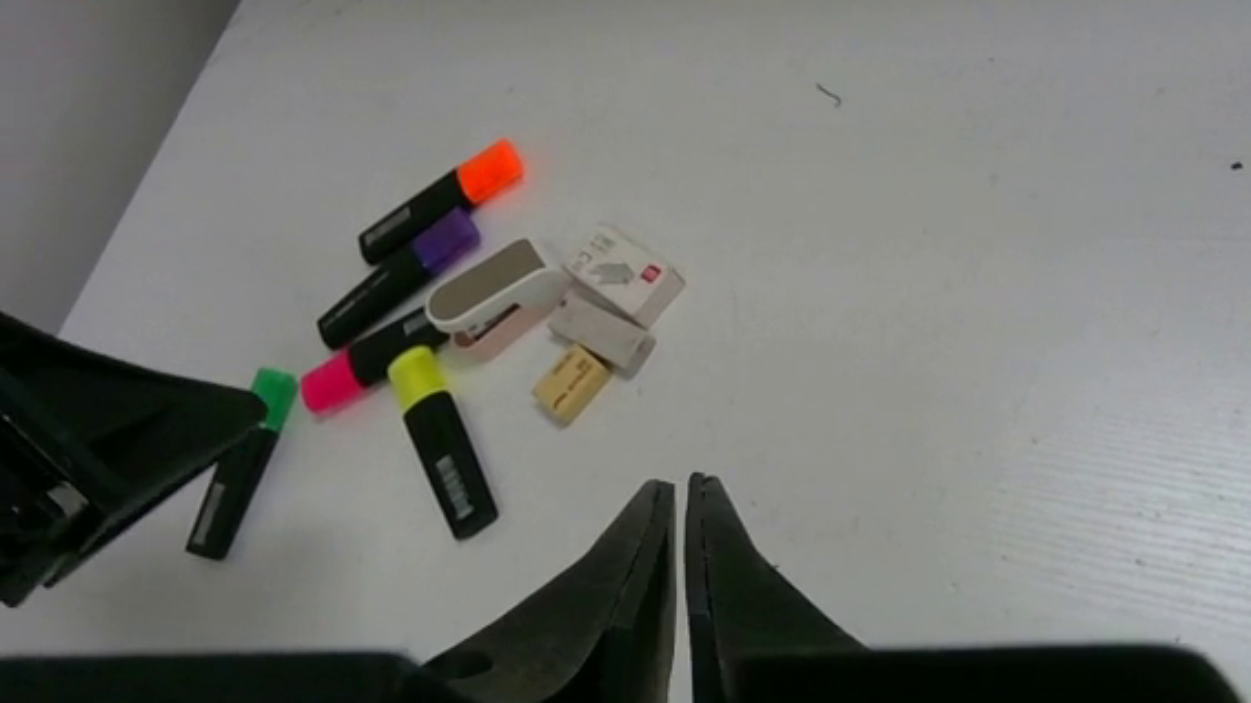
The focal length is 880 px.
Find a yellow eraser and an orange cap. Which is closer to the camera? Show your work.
Yellow eraser: at (580, 375), depth ≈ 40.8 cm
Orange cap: at (495, 167), depth ≈ 47.6 cm
Comparison: 40.8 < 47.6
Answer: yellow eraser
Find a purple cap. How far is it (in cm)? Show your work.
Position in the image: (451, 238)
Endpoints: (420, 259), (470, 222)
Size in the image = √((470 - 420)² + (259 - 222)²) = 62 px
Actual size ≈ 3.3 cm
Distance = focal length × actual size / size in the image = 880 × 3.3 / 62 = 46.8 cm
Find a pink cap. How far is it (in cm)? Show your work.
Position in the image: (327, 386)
Endpoints: (305, 401), (352, 372)
Size in the image = √((352 - 305)² + (401 - 372)²) = 55 px
Actual size ≈ 3.0 cm
Distance = focal length × actual size / size in the image = 880 × 3.0 / 55 = 48.0 cm
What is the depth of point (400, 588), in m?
0.413
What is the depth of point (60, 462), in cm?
26.3
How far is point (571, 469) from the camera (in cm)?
40.5
